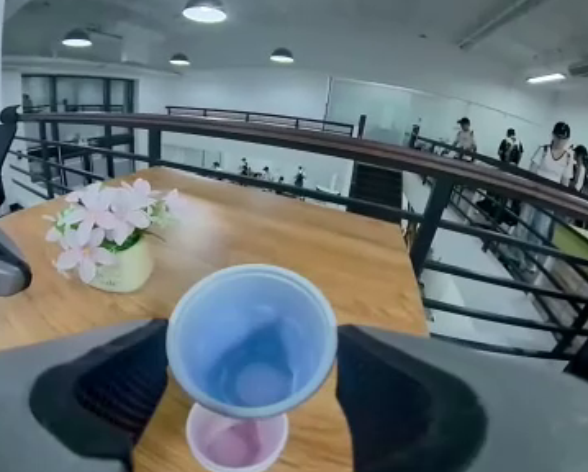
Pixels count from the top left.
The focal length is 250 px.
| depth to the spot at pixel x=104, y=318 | 29.7 cm |
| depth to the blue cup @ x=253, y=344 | 11.4 cm |
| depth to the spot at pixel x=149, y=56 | 416.4 cm |
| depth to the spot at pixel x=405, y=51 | 423.2 cm |
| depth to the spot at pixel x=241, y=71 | 519.8 cm |
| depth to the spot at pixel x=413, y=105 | 513.1 cm |
